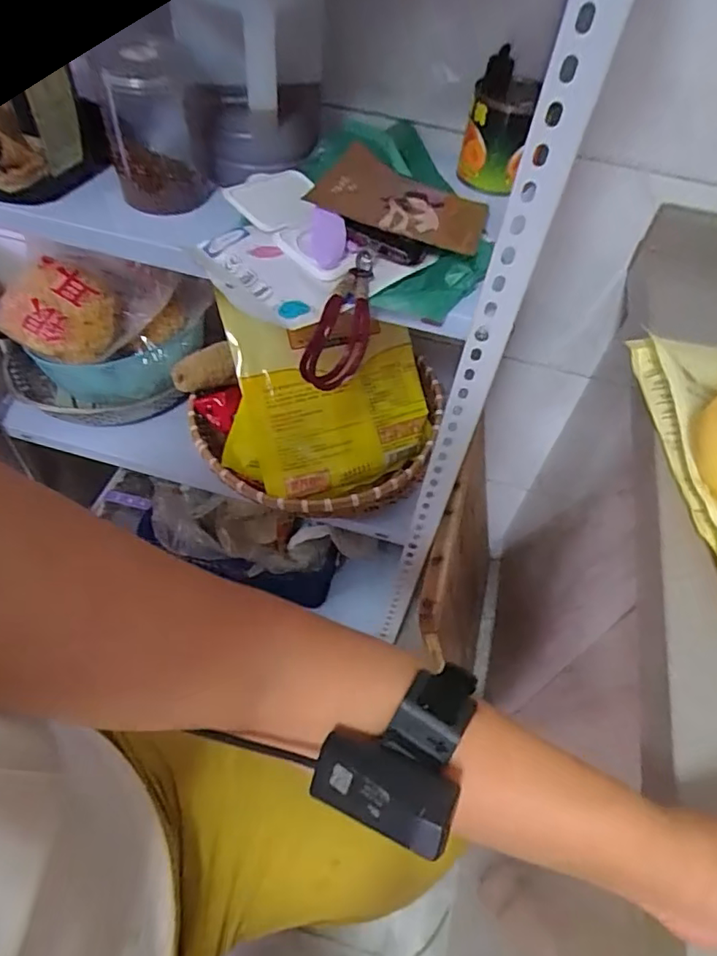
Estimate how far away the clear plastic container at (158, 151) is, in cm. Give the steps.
Edges: (148, 78), (167, 215)
Physical size ≈ 12.9 cm
Apparent size = √((167 - 148)² + (215 - 78)²) = 138 px
Focal length ≈ 570 px
Distance = focal length · physical size / apparent size = 570 · 12.9 / 138 = 53.3 cm
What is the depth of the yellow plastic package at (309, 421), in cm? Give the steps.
Edges: (234, 417), (427, 417)
Physical size ≈ 25.2 cm
Apparent size = 427 - 234 = 193 px
Distance = focal length · physical size / apparent size = 570 · 25.2 / 193 = 74.4 cm
